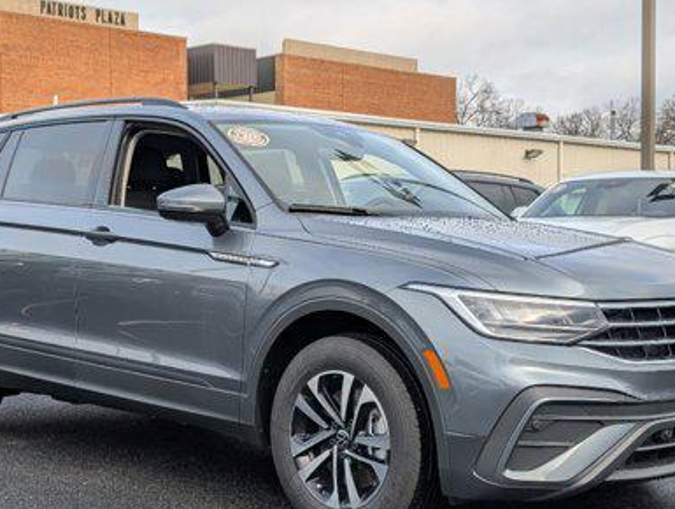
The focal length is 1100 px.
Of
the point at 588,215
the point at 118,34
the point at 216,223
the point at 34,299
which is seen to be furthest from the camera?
the point at 118,34

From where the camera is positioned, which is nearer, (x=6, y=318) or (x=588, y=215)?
(x=6, y=318)

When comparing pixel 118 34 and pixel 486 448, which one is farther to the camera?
pixel 118 34

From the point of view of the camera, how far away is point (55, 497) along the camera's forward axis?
4.95 meters

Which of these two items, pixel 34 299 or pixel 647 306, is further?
pixel 34 299

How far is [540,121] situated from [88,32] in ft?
84.3

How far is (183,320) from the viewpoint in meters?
4.88

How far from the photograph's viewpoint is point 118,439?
6.18 m

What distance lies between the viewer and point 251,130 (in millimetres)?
5277

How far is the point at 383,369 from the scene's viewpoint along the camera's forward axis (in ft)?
13.7

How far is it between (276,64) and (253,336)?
199 ft

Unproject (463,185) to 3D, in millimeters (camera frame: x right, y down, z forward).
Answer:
(673, -370, 5873)

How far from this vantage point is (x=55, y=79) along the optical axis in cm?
5142

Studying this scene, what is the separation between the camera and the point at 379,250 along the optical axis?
14.2ft

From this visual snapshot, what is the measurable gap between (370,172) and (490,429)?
1.83 meters

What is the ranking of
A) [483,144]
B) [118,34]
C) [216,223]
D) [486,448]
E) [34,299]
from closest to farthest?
[486,448] → [216,223] → [34,299] → [483,144] → [118,34]

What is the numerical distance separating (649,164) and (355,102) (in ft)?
182

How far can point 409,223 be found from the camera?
4.66 meters

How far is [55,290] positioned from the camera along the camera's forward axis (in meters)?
5.53

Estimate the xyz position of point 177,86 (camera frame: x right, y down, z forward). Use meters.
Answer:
(-8.25, -8.66, 56.55)

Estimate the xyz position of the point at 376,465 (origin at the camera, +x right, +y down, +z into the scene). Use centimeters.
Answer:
(15, 81, 421)

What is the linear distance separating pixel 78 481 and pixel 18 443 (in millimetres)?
1017

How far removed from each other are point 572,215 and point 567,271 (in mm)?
7207
